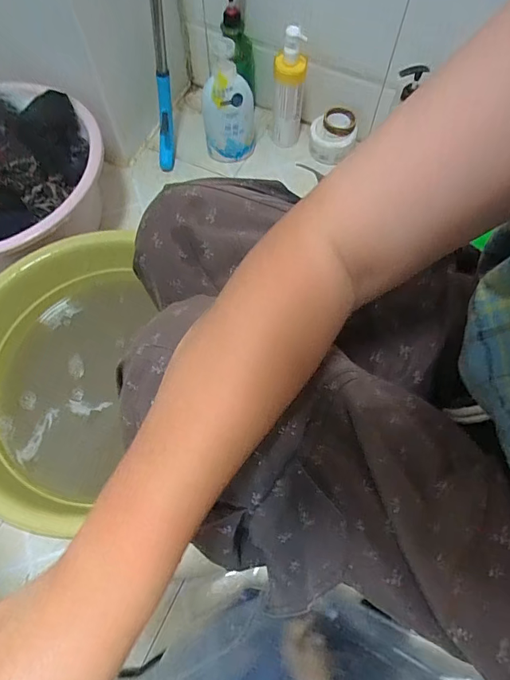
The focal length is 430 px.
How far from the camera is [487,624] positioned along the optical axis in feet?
0.910

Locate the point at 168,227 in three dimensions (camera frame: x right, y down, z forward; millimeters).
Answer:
(-71, -93, 355)

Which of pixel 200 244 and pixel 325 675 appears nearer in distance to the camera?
pixel 200 244

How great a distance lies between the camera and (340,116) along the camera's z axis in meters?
0.998

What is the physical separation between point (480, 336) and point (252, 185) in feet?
0.811

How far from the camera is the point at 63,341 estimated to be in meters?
0.719

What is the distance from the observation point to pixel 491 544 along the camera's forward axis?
292 millimetres

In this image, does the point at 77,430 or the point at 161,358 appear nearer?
the point at 161,358

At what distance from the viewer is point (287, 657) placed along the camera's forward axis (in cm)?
41.1

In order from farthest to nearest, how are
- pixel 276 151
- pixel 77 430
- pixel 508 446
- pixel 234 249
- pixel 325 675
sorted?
pixel 276 151 → pixel 77 430 → pixel 325 675 → pixel 234 249 → pixel 508 446

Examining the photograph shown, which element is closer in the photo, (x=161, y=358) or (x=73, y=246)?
(x=161, y=358)

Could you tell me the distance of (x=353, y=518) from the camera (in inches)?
11.23

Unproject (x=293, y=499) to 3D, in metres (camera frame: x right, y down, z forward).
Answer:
(0.024, 0.102, 0.276)

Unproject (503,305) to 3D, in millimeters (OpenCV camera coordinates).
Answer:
(151, -21, 262)

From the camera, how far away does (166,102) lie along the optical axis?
3.023 ft

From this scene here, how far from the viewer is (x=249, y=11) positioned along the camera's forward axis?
3.001 ft

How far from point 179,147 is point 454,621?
3.845ft

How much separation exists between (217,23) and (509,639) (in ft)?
3.651

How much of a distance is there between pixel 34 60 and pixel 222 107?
1.194ft

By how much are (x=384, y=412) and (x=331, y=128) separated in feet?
3.013

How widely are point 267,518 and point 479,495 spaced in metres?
0.150

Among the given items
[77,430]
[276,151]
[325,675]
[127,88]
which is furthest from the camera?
[276,151]

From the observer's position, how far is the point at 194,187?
1.182 ft
